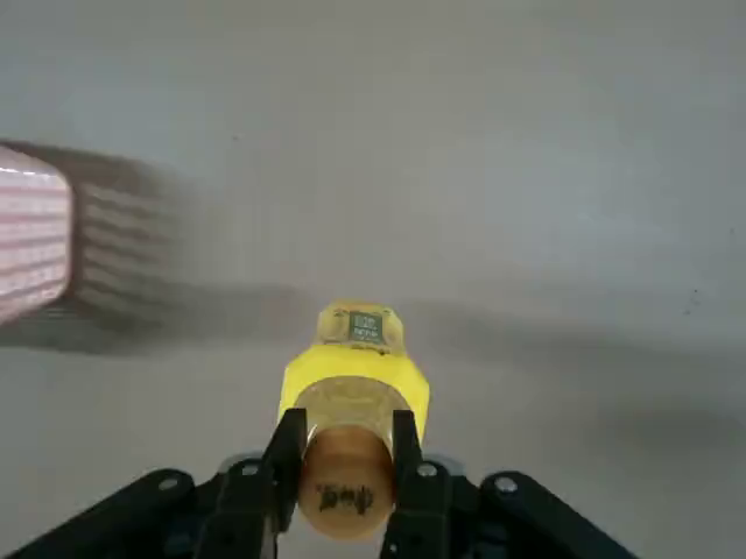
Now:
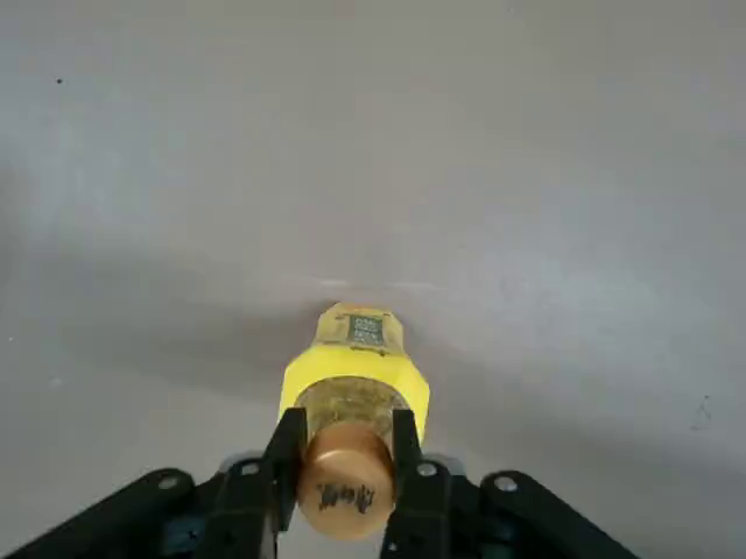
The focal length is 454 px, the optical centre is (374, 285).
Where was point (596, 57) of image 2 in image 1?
[602, 62]
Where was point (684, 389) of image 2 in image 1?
[678, 289]
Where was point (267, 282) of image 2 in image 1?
[392, 257]
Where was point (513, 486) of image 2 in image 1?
on the gripper
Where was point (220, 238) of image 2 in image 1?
[357, 231]
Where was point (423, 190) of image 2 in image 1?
[490, 178]
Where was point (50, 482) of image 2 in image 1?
[271, 405]
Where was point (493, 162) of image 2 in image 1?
[536, 151]
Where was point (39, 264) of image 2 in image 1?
[239, 267]
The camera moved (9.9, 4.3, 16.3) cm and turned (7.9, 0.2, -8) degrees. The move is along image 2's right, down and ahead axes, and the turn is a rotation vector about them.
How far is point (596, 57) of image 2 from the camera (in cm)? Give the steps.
Match in image 1: (602, 62)
Lens distortion: small
Corrected for the turn = (602, 62) rotated by (-7.9, -0.2, 8) degrees = (612, 167)
Disparity in y = 167 − 57 = 110 px
Pixels from centre = 167 − 285 = -118 px
Depth = (focal length × move down − pixels from centre × move ahead) ÷ disparity = (454 × 4.3 − (-118) × 16.3) ÷ 110 = (1952.2 − (-1923.4)) ÷ 110 = 3875.6 ÷ 110 = 35.2 cm
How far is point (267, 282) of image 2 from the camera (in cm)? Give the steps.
Match in image 1: (392, 257)
Lens distortion: small
Corrected for the turn = (392, 257) rotated by (-7.9, -0.2, 8) degrees = (390, 322)
Disparity in x = 390 − 267 = 123 px
Pixels from centre = 390 − 374 = 16 px
Depth = (focal length × move right − pixels from centre × move ahead) ÷ disparity = (454 × 9.9 − 16 × 16.3) ÷ 123 = (4494.6 − 260.8) ÷ 123 = 4233.8 ÷ 123 = 34.4 cm
